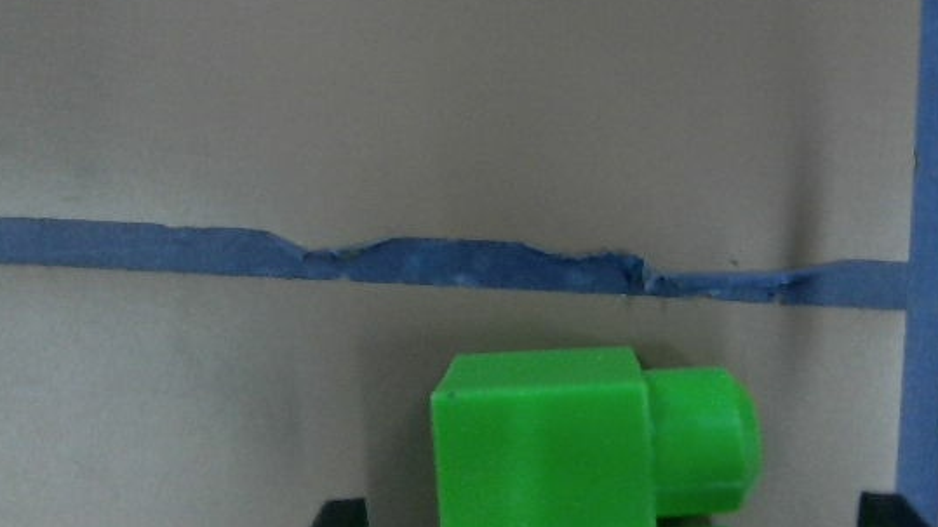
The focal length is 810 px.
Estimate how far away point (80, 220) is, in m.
0.176
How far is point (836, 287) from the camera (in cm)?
17.1
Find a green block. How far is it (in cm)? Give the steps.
Position in the image: (566, 449)
Opposite edges: (441, 504), (745, 492)
Apparent size = √((745 - 441)² + (504 - 492)²) = 304 px
Physical size ≈ 5.5 cm
Distance from the camera = focal length × physical size / apparent size = 810 × 5.5 / 304 = 14.7 cm
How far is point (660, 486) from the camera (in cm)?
14.4
